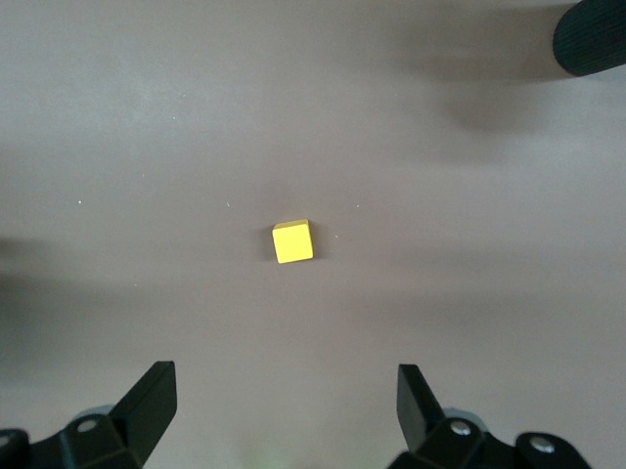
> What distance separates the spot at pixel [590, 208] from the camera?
0.566 m.
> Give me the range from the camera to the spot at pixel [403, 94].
0.530 m.
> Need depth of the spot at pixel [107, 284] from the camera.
0.585 m.
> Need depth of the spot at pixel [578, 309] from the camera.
0.600 m.
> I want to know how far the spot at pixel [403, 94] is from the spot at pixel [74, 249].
0.540 m.
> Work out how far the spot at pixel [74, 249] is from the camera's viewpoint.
0.573 m.
